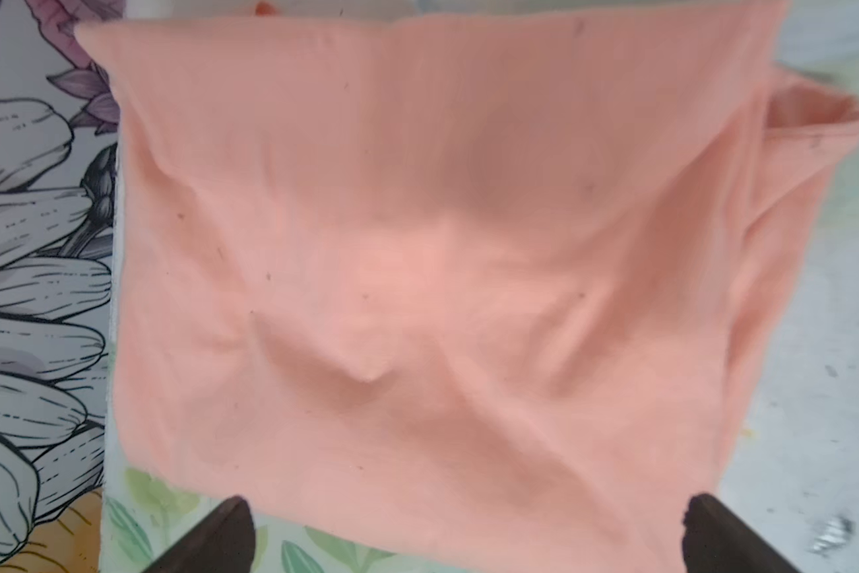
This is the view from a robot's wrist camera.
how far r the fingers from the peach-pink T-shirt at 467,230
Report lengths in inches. 4.2
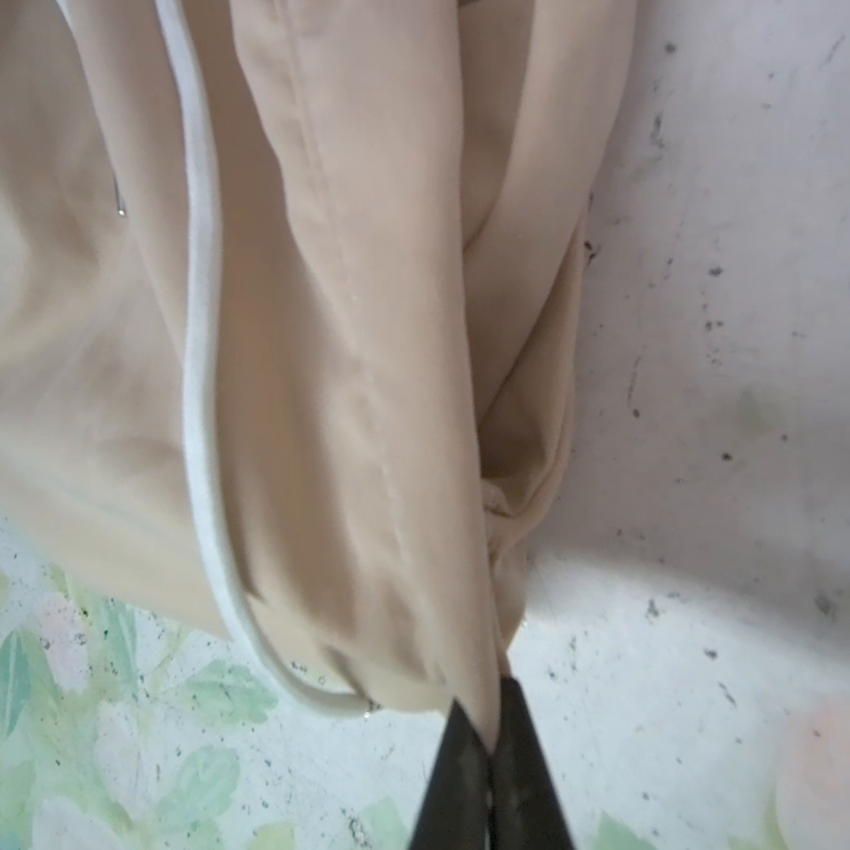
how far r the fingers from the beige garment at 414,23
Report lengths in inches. 4.3
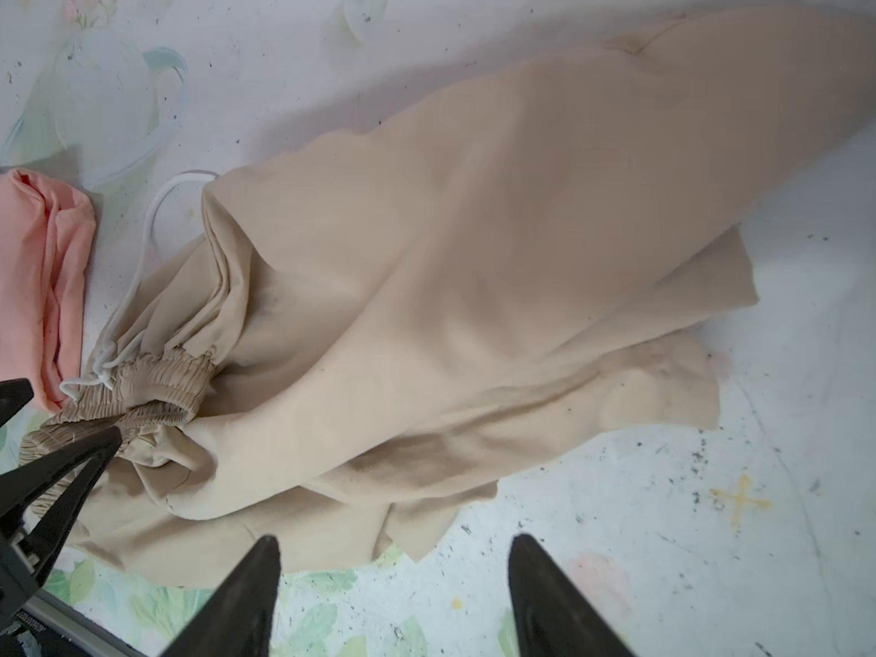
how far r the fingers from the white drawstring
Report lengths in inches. 12.4
